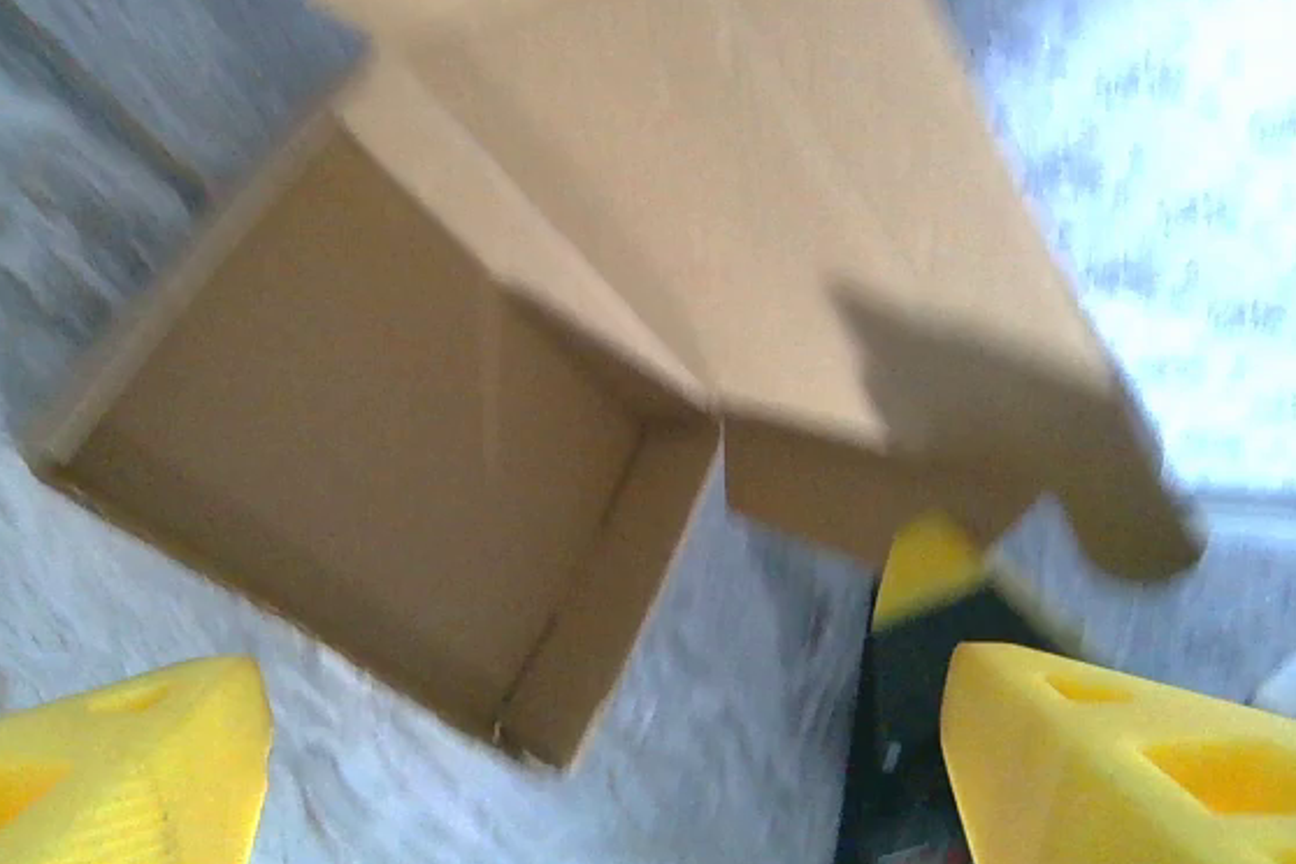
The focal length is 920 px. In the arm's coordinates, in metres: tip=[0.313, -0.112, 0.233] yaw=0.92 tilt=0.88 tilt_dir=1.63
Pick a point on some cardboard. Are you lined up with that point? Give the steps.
Cardboard: pixel (646, 203)
Spot straight below the gripper: (76, 530)
Offset right in the image: about 0.111 m
Offset up in the image: about 0.089 m
Image right, in the arm's axes = (cos(yaw), sin(yaw)) = (cos(0.92), sin(0.92)) = (0.606, 0.796)
Image up, in the arm's axes = (-sin(yaw), cos(yaw)) = (-0.796, 0.606)
Move = offset right * image right + offset up * image up = 0.111 * (0.606, 0.796) + 0.089 * (-0.796, 0.606) = (-0.004, 0.142) m
Target = tip + move = (0.313, -0.112) + (-0.004, 0.142) = (0.309, 0.030) m
Distance to move = sqrt((-0.004)^2 + 0.142^2) = 0.142 m
Lined up (within 0.02 m)? 0.142 >= 0.02, so no
